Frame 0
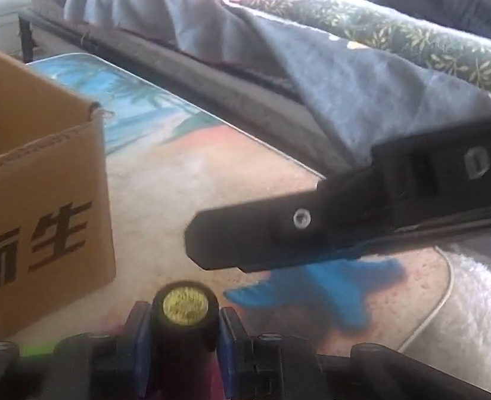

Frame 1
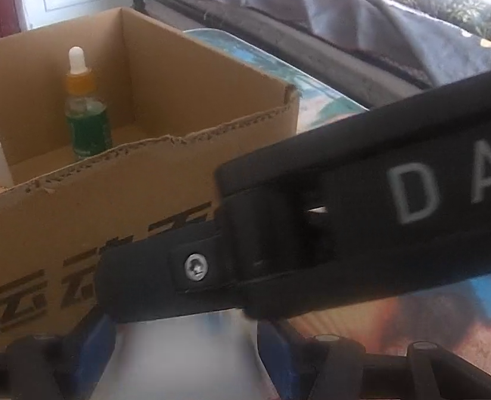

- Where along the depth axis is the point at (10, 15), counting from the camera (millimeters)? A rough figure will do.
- The camera sees the point at (10, 15) at a depth of 1685 millimetres.
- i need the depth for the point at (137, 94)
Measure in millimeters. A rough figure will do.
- In this image, the depth of the point at (137, 94) is roughly 365 millimetres.
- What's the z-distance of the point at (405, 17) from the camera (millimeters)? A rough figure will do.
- The range from the camera to the point at (405, 17) is 481 millimetres.
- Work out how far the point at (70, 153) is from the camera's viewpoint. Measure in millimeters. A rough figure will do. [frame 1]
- From the lens, the point at (70, 153) is about 355 millimetres away.
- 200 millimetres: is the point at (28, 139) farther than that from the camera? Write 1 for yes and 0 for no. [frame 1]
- 1
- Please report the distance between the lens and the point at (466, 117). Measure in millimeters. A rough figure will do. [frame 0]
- Along the camera's viewing axis, the point at (466, 117) is 364 millimetres out.
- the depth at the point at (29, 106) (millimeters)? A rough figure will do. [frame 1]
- Relative to the camera, the point at (29, 106) sits at a depth of 324 millimetres.
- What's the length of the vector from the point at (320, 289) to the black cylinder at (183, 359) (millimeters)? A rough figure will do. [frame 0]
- The real-world distance between the point at (320, 289) and the black cylinder at (183, 359) is approximately 152 millimetres.
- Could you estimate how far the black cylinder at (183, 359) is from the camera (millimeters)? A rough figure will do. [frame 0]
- The distance between the camera and the black cylinder at (183, 359) comes out to 128 millimetres.
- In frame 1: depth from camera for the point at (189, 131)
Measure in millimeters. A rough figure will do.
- The photo places the point at (189, 131) at a depth of 304 millimetres.
